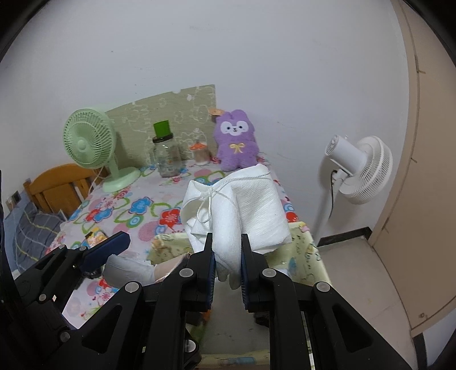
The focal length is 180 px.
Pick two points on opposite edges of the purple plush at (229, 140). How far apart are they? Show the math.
Real span ≈ 12.7 cm
Edge pixels: (216, 144), (254, 135)
Apparent span = √((254 - 216)² + (144 - 135)²) = 39 px
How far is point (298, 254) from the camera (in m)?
0.202
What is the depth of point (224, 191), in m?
0.113
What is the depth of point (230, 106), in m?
0.578
